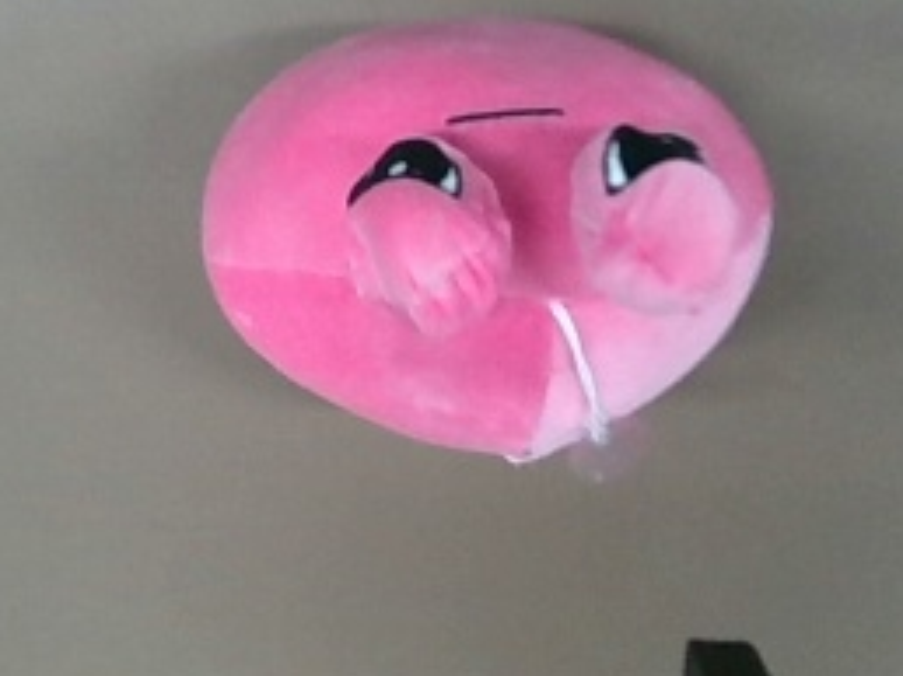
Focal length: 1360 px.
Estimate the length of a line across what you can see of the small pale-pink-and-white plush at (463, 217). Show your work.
True size ≈ 17.2 cm
Edges: (236, 120), (725, 330)
Size in pixels = √((725 - 236)² + (330 - 120)²) = 532 px
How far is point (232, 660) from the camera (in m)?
0.58
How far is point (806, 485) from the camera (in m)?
0.56
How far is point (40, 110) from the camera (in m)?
0.53
